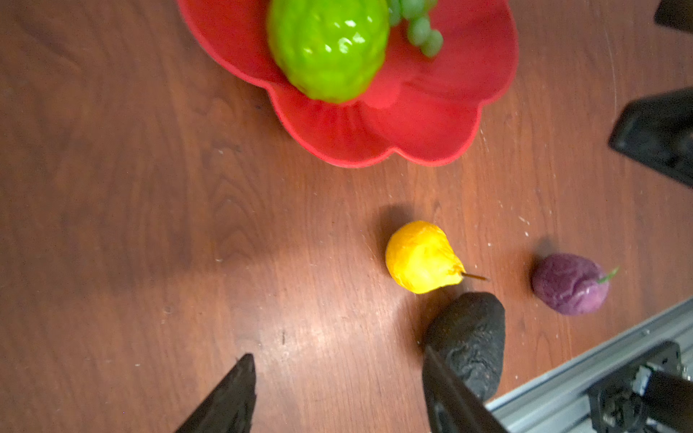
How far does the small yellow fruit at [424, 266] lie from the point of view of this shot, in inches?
It's roughly 7.1 in from the lens.
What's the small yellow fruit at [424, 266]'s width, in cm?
Somewhere near 5.0 cm.
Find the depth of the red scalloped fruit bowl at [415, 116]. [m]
The camera is 0.210 m from the red scalloped fruit bowl at [415, 116].
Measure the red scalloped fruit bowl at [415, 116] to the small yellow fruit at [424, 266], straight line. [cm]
I'd say 12.0 cm.
